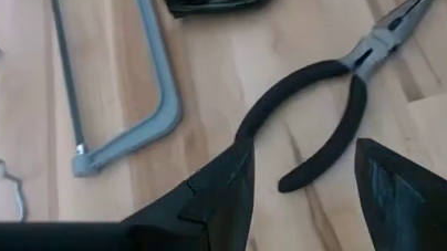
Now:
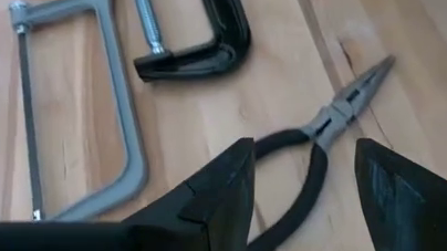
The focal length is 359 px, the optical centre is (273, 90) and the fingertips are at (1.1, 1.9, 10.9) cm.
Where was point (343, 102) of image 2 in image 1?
[384, 31]
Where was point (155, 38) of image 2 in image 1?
out of view
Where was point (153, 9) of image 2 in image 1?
out of view
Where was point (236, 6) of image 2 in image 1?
out of view
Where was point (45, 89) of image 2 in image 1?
[78, 30]
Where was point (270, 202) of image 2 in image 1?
[306, 136]
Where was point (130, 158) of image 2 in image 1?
[163, 95]
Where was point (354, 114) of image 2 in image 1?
[396, 44]
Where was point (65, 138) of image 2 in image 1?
[100, 77]
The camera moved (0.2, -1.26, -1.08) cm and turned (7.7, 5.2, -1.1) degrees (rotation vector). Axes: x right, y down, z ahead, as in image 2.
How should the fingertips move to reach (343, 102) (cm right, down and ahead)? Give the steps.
Same point in image 1: (384, 31)
Lens distortion: small
Corrected for the turn = (384, 31) rotated by (-7.7, -5.2, 1.1) degrees = (349, 82)
Parallax in y = 82 - 102 = -20 px
Pixels from centre = 82 - 90 = -8 px
Depth = (focal length * move down - pixels from centre * move ahead) / parallax = (359 * (-1.26) - (-8) * (-1.08)) / (-20) = (-452.34 - 8.64) / (-20) = -460.98 / (-20) = 23.0 cm
Right of the camera = (x - centre x) * depth / focal length = (343 - 273) * 23.0 / 359 = 4.5 cm
Down from the camera = (y - centre y) * depth / focal length = (102 - 90) * 23.0 / 359 = 0.8 cm
From the fingertips = (right, down, depth) - fingertips = (4.5, 0.8, 23.0) - (1.1, 1.9, 10.9) = (3.4, -1.1, 12.1) cm
Is that point where the fingertips would close? no
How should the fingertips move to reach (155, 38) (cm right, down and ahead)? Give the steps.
Same point in image 1: out of view, so can't triangulate
Depth ~ 25.4 cm
Right of the camera = (x - centre x) * depth / focal length = (155 - 273) * 25.4 / 359 = -8.3 cm
Down from the camera = (y - centre y) * depth / focal length = (38 - 90) * 25.4 / 359 = -3.7 cm
From the fingertips = (right, down, depth) - fingertips = (-8.3, -3.7, 25.4) - (1.1, 1.9, 10.9) = (-9.4, -5.6, 14.5) cm
Is that point where the fingertips would close? no
